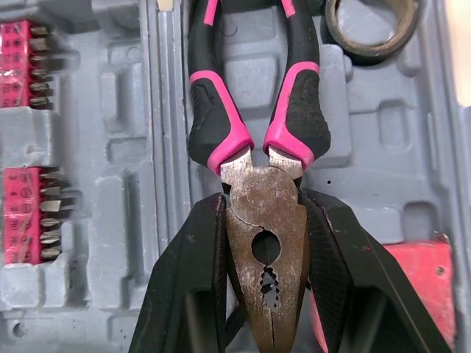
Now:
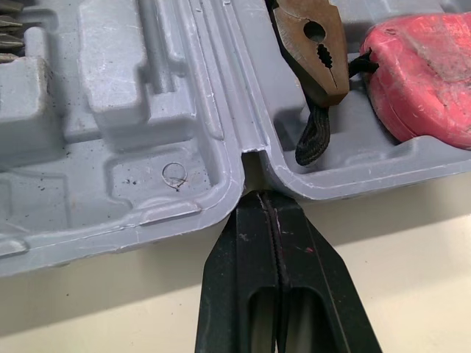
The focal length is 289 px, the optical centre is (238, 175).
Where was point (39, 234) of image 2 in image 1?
out of view
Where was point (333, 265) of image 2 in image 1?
on the gripper
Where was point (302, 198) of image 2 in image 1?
out of view
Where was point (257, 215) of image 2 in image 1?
on the gripper
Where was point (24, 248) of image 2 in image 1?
out of view
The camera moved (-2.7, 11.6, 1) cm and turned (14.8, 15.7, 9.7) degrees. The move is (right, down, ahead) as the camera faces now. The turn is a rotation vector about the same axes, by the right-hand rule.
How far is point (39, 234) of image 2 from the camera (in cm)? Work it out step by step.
In image 1: out of view, so can't triangulate
Depth by eye: about 6.9 cm
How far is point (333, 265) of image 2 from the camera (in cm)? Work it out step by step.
In image 1: it moves with the camera, so can't triangulate
Depth by eye: about 6.3 cm
